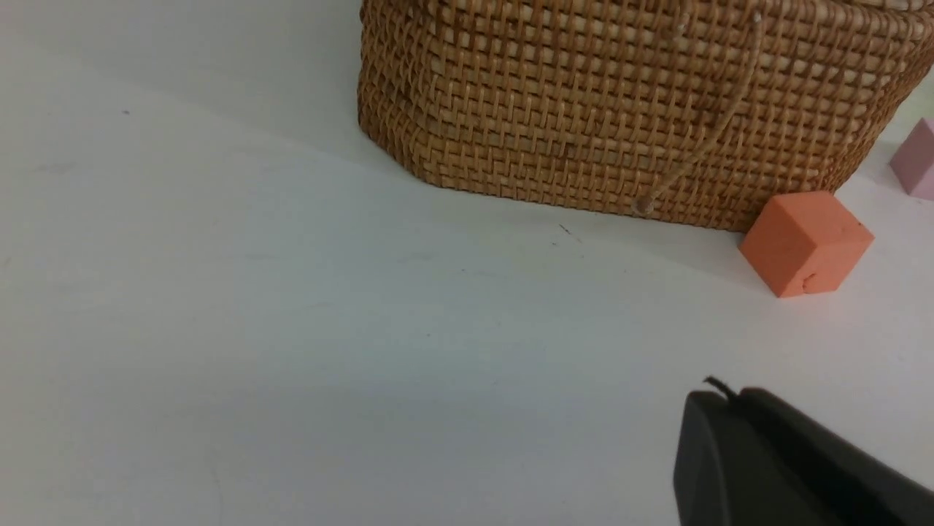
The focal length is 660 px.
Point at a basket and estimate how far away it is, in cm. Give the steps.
Location: (666, 110)
Opposite edges: (358, 115), (892, 115)
Span in the image = 892 - 358 = 534 px
Real span ~ 23.8 cm
Distance = focal length * real span / span in the image = 660 * 23.8 / 534 = 29.4 cm
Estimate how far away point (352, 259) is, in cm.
26.9
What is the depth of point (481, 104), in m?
0.27
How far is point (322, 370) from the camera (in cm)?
22.8
